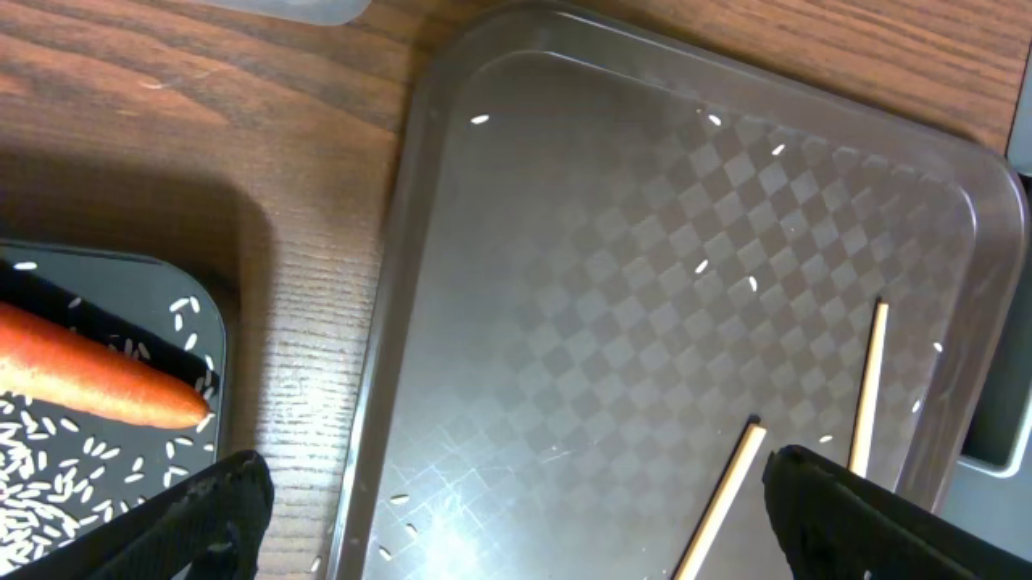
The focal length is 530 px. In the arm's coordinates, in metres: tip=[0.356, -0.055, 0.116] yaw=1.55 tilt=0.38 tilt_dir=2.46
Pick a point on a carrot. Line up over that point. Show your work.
Carrot: at (58, 369)
Where the gripper would land: (446, 328)
Error right in the image ≈ -0.126 m
Error up in the image ≈ -0.005 m
Image right, in the arm's axes = (cos(yaw), sin(yaw)) = (cos(1.55), sin(1.55)) = (0.021, 1.000)
Image up, in the arm's axes = (-sin(yaw), cos(yaw)) = (-1.000, 0.021)
Move = error right × image right + error up × image up = -0.126 × (0.021, 1.000) + (-0.005) × (-1.000, 0.021) = (0.002, -0.126) m
New position = tip + move = (0.356, -0.055) + (0.002, -0.126) = (0.358, -0.181) m
Length of the move = √(0.002² + (-0.126)²) = 0.126 m
Lined up to begin with (within 0.02 m)? 0.126 ≥ 0.02, so no
